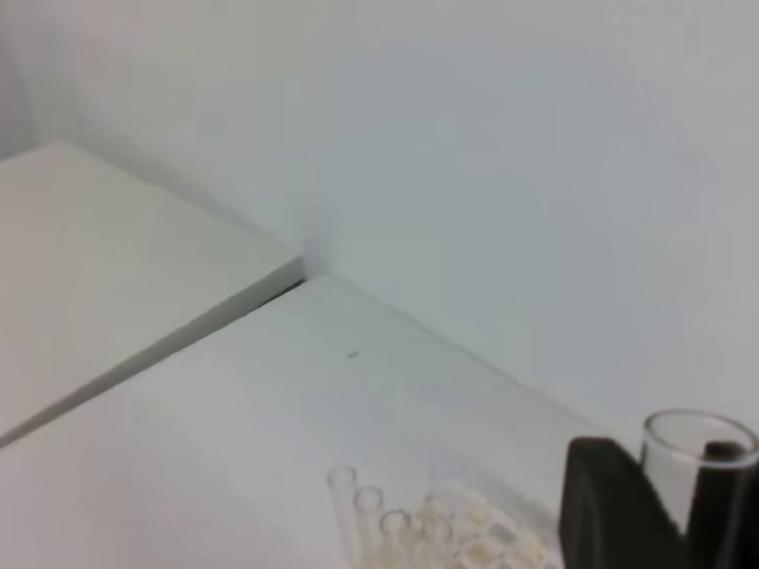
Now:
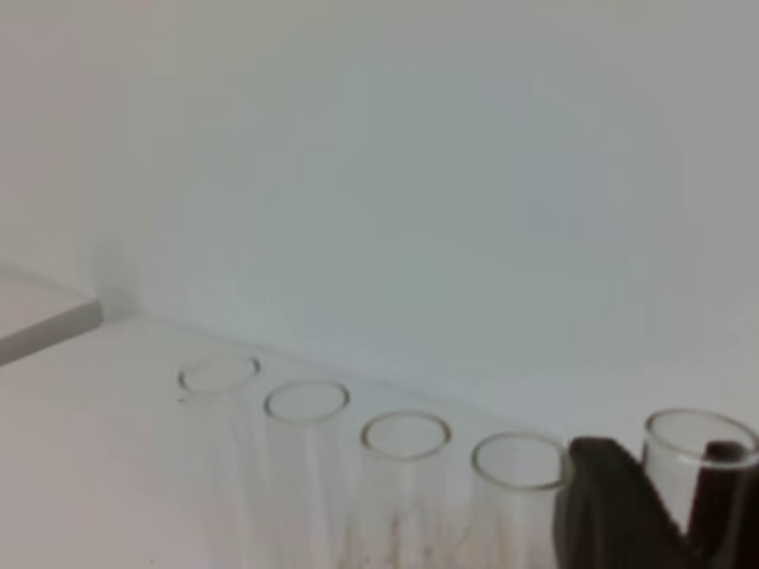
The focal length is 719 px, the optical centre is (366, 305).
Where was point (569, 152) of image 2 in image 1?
[588, 262]
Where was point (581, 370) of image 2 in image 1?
[595, 389]
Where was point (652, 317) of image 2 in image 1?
[635, 370]
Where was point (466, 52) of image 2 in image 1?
[527, 185]
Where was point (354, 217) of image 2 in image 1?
[460, 260]
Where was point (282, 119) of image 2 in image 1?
[416, 190]
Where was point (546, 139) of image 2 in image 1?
[575, 250]
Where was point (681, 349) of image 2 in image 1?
[651, 393]
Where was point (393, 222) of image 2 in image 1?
[484, 270]
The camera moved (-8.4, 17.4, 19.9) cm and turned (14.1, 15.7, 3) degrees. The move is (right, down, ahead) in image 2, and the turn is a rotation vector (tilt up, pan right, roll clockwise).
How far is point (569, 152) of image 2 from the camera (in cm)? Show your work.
Match in image 1: (588, 262)
Lens distortion: small
Without the rotation = (588, 262) rotated by (-14.1, -15.7, -3) degrees = (387, 433)
Shift in y = 433 - 152 = 281 px
Pixels from centre = 433 - 305 = 128 px
Depth = (focal length * move down - pixels from centre * move ahead) / shift = (719 * 17.4 - 128 * 19.9) / 281 = (12510.6 - 2547.2) / 281 = 9963.4 / 281 = 35.5 cm
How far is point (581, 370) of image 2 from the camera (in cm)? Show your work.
Match in image 1: (595, 389)
Lens distortion: small
Without the rotation = (595, 389) rotated by (-14.1, -15.7, -3) degrees = (406, 562)
Shift in y = 562 - 370 = 192 px
Pixels from centre = 562 - 305 = 257 px
Depth = (focal length * move down - pixels from centre * move ahead) / shift = (719 * 17.4 - 257 * 19.9) / 192 = (12510.6 - 5114.3) / 192 = 7396.3 / 192 = 38.5 cm
